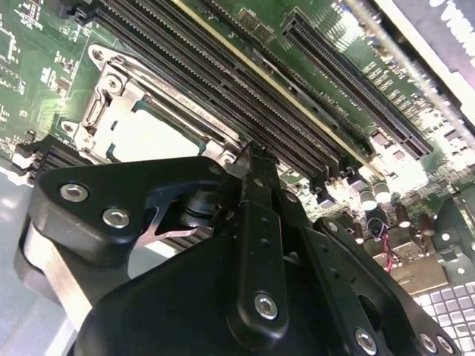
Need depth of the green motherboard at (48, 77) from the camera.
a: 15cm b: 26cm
a

